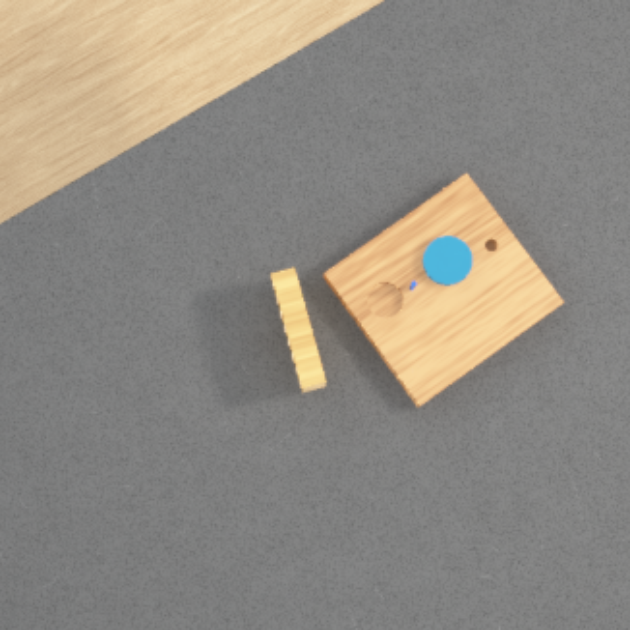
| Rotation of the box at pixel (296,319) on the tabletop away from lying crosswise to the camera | 75° |
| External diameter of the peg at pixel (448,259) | 4.6 cm |
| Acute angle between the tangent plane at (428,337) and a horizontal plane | 0° |
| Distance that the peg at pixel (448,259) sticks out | 0.8 cm |
